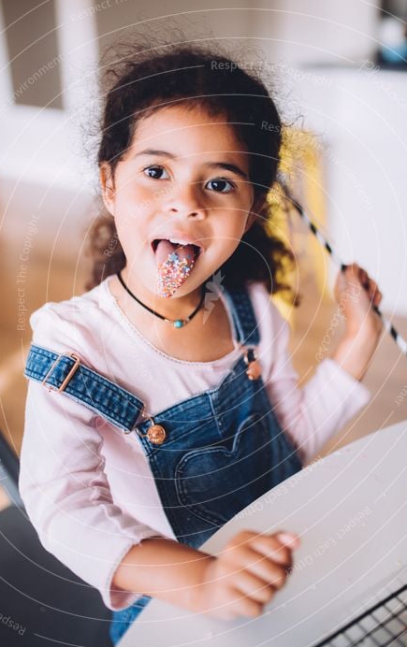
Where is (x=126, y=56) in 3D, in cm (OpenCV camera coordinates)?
(-5, -18, 48)

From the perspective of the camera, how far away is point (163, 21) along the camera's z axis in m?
0.49

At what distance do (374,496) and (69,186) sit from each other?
32 cm

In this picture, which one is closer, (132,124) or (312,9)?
(132,124)

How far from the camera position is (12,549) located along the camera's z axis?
547 millimetres

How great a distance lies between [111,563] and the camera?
1.56 feet

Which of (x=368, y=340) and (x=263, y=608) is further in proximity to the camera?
(x=368, y=340)

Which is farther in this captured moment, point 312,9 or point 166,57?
point 312,9

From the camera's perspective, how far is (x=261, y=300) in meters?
0.57

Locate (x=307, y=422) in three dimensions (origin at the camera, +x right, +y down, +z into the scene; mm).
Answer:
(83, 79, 589)

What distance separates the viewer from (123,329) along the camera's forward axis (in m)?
0.50

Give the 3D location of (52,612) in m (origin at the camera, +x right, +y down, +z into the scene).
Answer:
(-0.11, 0.21, 0.54)

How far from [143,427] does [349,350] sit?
19cm

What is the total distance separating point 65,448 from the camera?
476 millimetres

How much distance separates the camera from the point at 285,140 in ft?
1.67

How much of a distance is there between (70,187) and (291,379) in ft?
0.73

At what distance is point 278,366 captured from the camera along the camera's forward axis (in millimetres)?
571

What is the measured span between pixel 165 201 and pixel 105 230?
0.06 metres

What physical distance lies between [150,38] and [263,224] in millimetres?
147

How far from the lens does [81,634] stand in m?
0.55

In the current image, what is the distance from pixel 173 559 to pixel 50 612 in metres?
0.13
